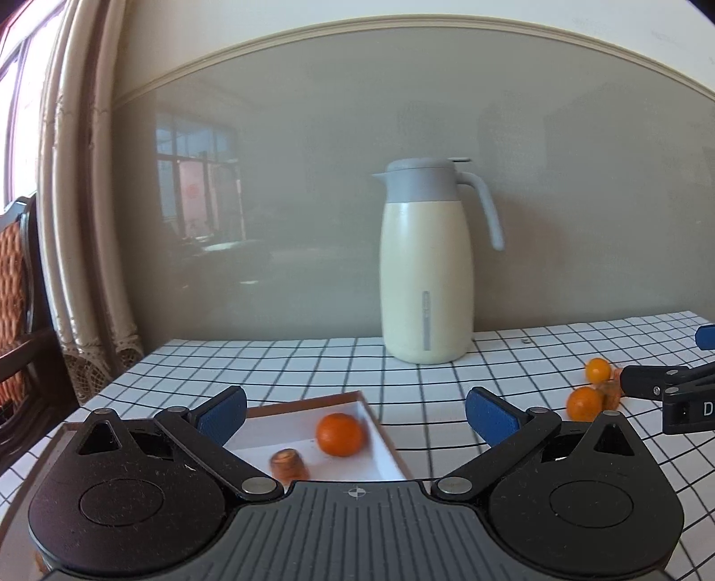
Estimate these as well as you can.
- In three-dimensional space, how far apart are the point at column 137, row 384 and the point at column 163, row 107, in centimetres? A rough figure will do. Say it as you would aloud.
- fifty-four centimetres
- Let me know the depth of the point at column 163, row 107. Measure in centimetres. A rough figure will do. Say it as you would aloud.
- fifty-one centimetres
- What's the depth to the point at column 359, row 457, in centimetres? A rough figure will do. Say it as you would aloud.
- twenty-nine centimetres
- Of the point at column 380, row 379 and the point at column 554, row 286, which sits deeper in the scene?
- the point at column 554, row 286
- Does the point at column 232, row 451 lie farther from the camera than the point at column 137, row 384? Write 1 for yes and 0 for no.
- 0
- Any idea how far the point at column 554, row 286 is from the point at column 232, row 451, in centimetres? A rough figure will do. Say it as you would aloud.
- fifty-seven centimetres
